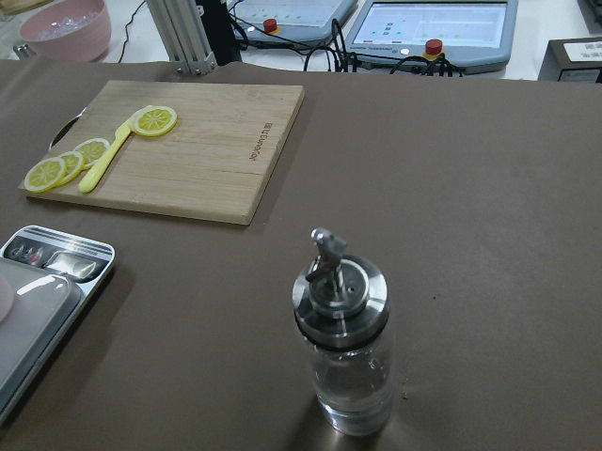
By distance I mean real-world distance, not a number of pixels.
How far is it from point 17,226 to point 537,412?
59.3 centimetres

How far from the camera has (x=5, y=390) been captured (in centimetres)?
37.3

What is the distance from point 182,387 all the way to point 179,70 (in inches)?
20.04

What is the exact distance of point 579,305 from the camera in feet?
1.220

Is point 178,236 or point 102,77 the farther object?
point 102,77

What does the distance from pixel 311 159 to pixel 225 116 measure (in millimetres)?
144

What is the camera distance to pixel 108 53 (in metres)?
1.028

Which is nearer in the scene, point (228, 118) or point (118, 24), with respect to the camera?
point (228, 118)

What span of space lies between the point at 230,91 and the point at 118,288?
1.053ft

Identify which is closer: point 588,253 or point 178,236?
point 588,253

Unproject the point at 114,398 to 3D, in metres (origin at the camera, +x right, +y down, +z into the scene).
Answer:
(-0.166, 0.155, 0.385)

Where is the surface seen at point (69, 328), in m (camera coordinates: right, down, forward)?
(-0.235, 0.105, 0.438)

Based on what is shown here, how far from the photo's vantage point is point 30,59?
2.705 feet

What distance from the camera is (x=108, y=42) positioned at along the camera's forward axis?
1.004 metres

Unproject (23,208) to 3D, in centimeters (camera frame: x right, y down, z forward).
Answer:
(-36.2, -2.1, 56.3)

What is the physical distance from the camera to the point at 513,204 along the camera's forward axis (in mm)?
448

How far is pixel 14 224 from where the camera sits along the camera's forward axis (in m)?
0.548

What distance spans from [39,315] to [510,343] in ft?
1.390

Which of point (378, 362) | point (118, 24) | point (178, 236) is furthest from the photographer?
point (118, 24)

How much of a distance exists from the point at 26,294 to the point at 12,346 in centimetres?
5.4

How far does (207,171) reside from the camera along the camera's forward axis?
52.8 cm

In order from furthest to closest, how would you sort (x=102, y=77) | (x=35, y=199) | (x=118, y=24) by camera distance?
(x=118, y=24)
(x=102, y=77)
(x=35, y=199)

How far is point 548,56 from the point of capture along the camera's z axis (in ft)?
2.193
